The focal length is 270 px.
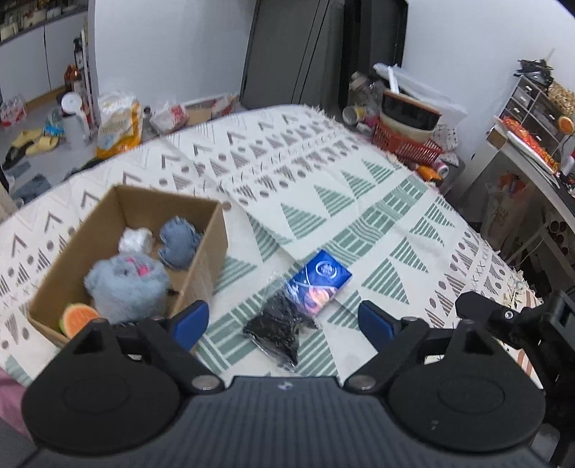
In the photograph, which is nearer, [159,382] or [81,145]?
[159,382]

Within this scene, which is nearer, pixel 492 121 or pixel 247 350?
pixel 247 350

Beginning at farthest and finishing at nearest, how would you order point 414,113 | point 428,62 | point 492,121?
point 428,62, point 492,121, point 414,113

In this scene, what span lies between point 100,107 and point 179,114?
43.7 cm

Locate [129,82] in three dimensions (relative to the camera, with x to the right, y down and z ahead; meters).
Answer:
(-0.768, -0.781, 0.995)

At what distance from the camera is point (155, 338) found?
0.257 ft

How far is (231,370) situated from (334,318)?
0.453 ft

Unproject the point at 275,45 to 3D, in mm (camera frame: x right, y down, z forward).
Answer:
(-50, -1084, 1203)

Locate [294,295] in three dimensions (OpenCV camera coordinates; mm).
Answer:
(12, 63, 304)

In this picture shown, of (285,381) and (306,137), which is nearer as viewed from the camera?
(285,381)

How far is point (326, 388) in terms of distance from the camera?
0.058 m

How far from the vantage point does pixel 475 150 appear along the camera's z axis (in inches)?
30.14

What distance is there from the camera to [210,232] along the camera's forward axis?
10.14 inches

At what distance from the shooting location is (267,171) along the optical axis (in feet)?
1.597

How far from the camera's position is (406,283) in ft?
1.207

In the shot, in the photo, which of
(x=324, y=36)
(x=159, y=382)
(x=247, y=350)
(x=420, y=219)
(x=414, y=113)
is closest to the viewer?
(x=159, y=382)

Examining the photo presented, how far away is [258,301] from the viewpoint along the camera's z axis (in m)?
0.318

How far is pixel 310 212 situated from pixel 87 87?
1.533 metres

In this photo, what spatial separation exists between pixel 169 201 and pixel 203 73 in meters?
1.374

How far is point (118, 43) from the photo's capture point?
2.615 ft

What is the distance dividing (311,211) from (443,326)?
0.933ft

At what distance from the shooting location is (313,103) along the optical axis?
1.245 meters

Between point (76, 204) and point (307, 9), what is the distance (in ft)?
4.311
